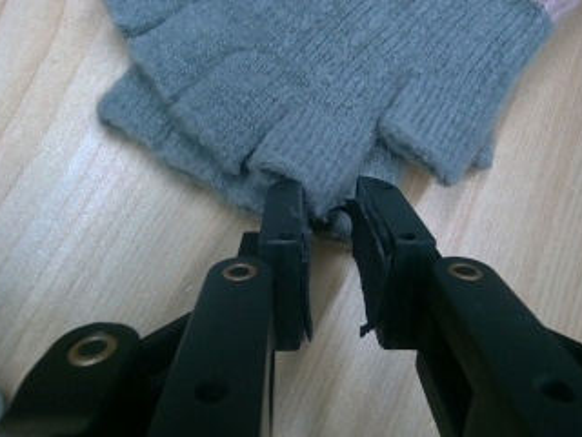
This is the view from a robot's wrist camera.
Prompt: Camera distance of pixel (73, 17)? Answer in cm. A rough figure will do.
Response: 13 cm

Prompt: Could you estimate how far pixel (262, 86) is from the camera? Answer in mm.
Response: 105 mm

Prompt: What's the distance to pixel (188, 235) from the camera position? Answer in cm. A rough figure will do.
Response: 11 cm

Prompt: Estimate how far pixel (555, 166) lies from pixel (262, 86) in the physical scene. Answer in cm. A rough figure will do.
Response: 11 cm

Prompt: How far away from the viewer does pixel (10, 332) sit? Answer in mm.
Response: 104 mm

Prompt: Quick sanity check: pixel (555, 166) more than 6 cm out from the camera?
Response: yes

